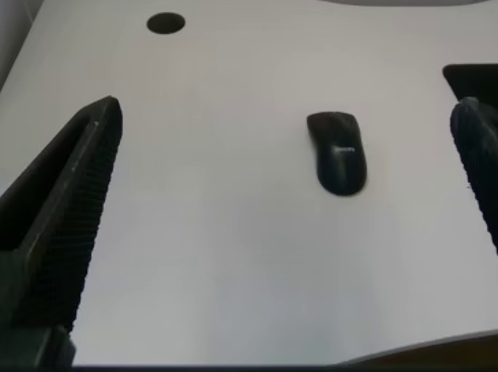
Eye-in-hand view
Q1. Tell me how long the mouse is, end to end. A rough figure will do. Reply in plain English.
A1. Looks like 10 centimetres.

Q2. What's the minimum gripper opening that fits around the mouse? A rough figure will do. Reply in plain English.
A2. That'd be about 5 centimetres.

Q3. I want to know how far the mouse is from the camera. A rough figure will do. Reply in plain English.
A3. Around 49 centimetres.

